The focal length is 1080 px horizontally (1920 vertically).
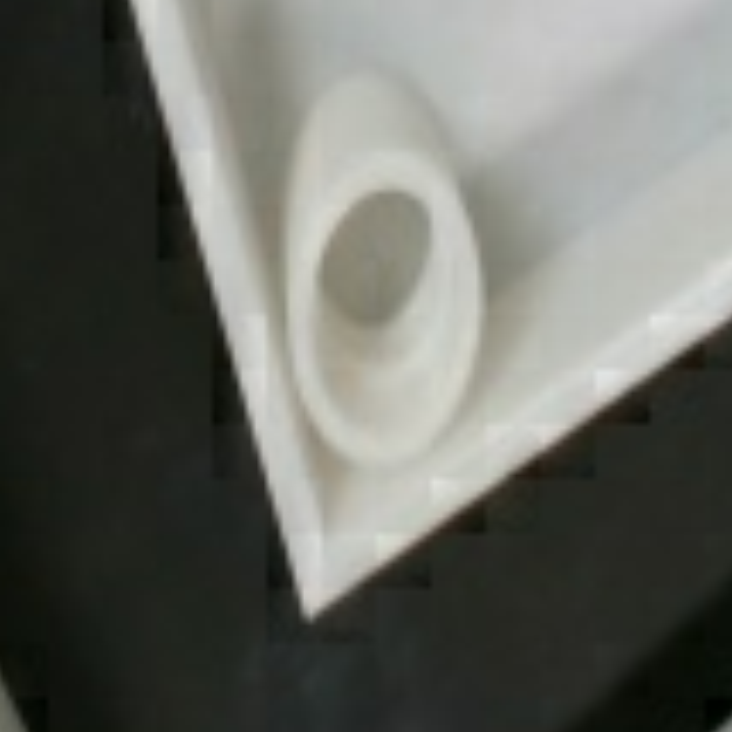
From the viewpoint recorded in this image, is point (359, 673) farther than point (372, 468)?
Yes

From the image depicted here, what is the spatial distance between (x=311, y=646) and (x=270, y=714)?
13mm

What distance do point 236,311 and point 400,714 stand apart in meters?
0.080

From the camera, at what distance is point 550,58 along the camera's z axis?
0.203 metres

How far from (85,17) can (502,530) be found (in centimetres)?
10.3

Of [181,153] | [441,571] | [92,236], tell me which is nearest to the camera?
[181,153]

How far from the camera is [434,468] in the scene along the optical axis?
0.190m

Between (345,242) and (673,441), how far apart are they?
0.074m

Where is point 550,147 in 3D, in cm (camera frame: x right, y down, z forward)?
(3.5, -2.3, 20.8)

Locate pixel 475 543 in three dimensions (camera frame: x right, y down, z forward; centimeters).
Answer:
(2.2, 2.1, 22.7)

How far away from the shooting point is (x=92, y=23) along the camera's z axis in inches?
7.47

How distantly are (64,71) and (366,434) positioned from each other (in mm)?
66

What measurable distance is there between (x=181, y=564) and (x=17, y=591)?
33 millimetres

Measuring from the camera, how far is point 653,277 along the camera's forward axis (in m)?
0.196

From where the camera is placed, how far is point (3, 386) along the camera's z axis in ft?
0.668

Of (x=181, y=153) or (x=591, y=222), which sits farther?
(x=591, y=222)

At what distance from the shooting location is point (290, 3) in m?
0.193

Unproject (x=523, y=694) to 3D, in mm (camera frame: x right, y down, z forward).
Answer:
(33, 39, 238)

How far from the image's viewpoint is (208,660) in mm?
225

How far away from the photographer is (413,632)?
0.755 ft

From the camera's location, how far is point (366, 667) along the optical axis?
231mm

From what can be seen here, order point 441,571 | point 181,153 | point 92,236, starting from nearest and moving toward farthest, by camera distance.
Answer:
point 181,153, point 92,236, point 441,571

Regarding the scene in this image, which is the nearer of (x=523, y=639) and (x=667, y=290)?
(x=667, y=290)
